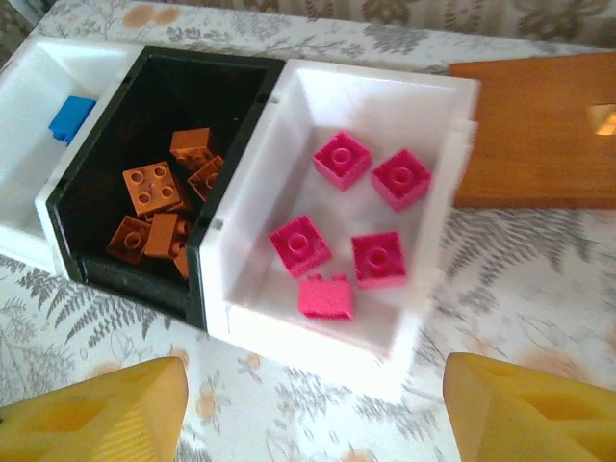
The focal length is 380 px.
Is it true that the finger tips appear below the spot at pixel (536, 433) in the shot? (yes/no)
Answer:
No.
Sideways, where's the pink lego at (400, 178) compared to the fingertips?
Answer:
Right: 63 millimeters.
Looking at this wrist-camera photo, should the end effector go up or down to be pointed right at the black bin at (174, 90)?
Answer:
Up.
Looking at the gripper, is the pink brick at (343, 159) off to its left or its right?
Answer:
Right.
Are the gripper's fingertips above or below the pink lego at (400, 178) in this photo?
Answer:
Below.
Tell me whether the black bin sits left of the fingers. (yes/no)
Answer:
Yes.
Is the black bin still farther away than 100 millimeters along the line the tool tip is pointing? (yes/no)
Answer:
Yes.
